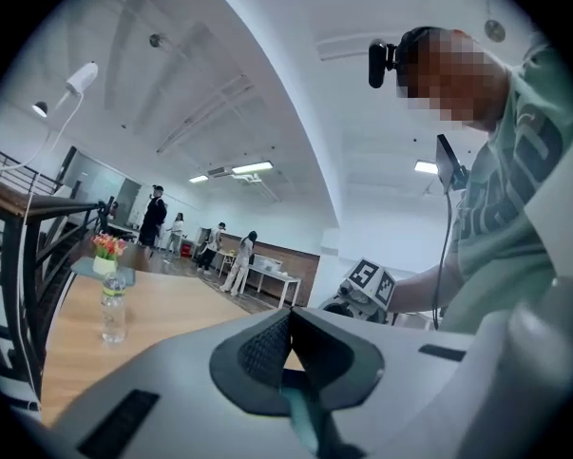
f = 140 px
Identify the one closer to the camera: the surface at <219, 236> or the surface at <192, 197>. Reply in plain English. For the surface at <219, 236> versus the surface at <192, 197>, closer to the camera is the surface at <219, 236>.
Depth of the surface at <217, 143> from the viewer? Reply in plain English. The distance between the camera and the surface at <217, 143> comes out to 3.27 m.
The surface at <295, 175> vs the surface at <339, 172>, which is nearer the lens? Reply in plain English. Comparing the surface at <295, 175> and the surface at <339, 172>, the smaller distance from the camera belongs to the surface at <339, 172>.
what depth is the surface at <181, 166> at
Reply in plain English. The surface at <181, 166> appears at a camera distance of 4.66 m.
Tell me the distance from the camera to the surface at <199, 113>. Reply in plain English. The range from the camera to the surface at <199, 113> is 2.38 m.
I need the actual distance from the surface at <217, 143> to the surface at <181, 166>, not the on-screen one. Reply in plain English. As the crow flies, the surface at <217, 143> to the surface at <181, 166> is 2.69 m.
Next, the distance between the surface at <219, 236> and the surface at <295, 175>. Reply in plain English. Going straight from the surface at <219, 236> to the surface at <295, 175> covers 2.79 m.
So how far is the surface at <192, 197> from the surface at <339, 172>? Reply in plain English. The actual distance between the surface at <192, 197> and the surface at <339, 172> is close to 5.72 m.
